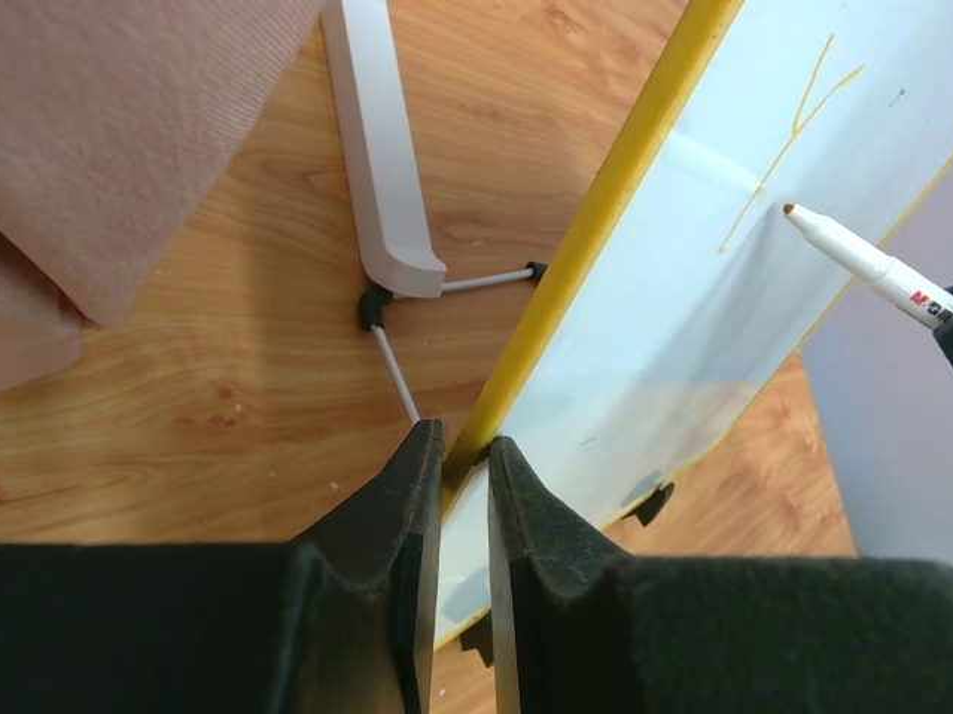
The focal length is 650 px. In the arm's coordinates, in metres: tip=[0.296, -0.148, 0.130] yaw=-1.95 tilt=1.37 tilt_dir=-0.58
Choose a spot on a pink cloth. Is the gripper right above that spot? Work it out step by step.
Pink cloth: pixel (37, 119)
Spot straight below the gripper: (235, 510)
Offset right in the image ≈ -0.097 m
Offset up in the image ≈ -0.013 m (measured in the arm's xy plane; from this camera angle, the point appears above the landing spot)
Image right, in the arm's axes = (cos(yaw), sin(yaw)) = (cos(-1.95), sin(-1.95)) = (-0.370, -0.929)
Image up, in the arm's axes = (-sin(yaw), cos(yaw)) = (0.929, -0.370)
Move = offset right × image right + offset up × image up = -0.097 × (-0.370, -0.929) + (-0.013) × (0.929, -0.370) = (0.024, 0.095) m
Goal = tip + move = (0.296, -0.148) + (0.024, 0.095) = (0.320, -0.053) m
Distance to move = √(0.024² + 0.095²) = 0.098 m
Lined up (within 0.02 m)? 0.098 ≥ 0.02, so no
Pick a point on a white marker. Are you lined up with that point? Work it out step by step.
White marker: pixel (892, 278)
Spot straight below the gripper: (235, 510)
Offset right in the image ≈ 0.082 m
Offset up in the image ≈ 0.047 m
Image right, in the arm's axes = (cos(yaw), sin(yaw)) = (cos(-1.95), sin(-1.95)) = (-0.370, -0.929)
Image up, in the arm's axes = (-sin(yaw), cos(yaw)) = (0.929, -0.370)
Move = offset right × image right + offset up × image up = 0.082 × (-0.370, -0.929) + 0.047 × (0.929, -0.370) = (0.013, -0.094) m
Goal = tip + move = (0.296, -0.148) + (0.013, -0.094) = (0.309, -0.242) m
Distance to move = √(0.013² + (-0.094)²) = 0.095 m
Lined up (within 0.02 m)? 0.095 ≥ 0.02, so no
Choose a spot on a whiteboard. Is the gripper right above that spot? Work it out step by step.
Whiteboard: pixel (845, 95)
Spot straight below the gripper: (235, 510)
Offset right in the image ≈ 0.047 m
Offset up in the image ≈ 0.081 m
Image right, in the arm's axes = (cos(yaw), sin(yaw)) = (cos(-1.95), sin(-1.95)) = (-0.370, -0.929)
Image up, in the arm's axes = (-sin(yaw), cos(yaw)) = (0.929, -0.370)
Move = offset right × image right + offset up × image up = 0.047 × (-0.370, -0.929) + 0.081 × (0.929, -0.370) = (0.058, -0.074) m
Goal = tip + move = (0.296, -0.148) + (0.058, -0.074) = (0.354, -0.222) m
Distance to move = √(0.058² + (-0.074)²) = 0.094 m
Lined up (within 0.02 m)? 0.094 ≥ 0.02, so no
